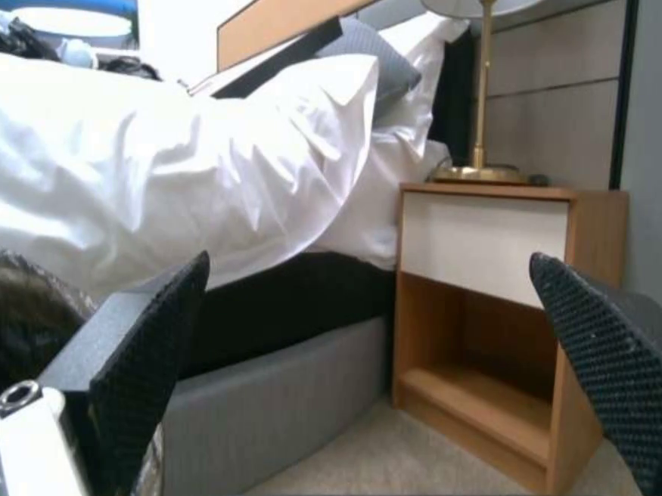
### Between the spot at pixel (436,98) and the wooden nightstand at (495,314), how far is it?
About 0.470 m

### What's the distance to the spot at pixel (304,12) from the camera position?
About 1.537 m

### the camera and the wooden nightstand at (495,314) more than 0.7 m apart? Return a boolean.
True

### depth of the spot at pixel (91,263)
About 0.455 m

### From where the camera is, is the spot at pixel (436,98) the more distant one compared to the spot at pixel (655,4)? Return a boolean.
True

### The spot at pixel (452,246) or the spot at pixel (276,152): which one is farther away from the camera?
The spot at pixel (452,246)

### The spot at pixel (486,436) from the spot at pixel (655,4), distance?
About 0.740 m

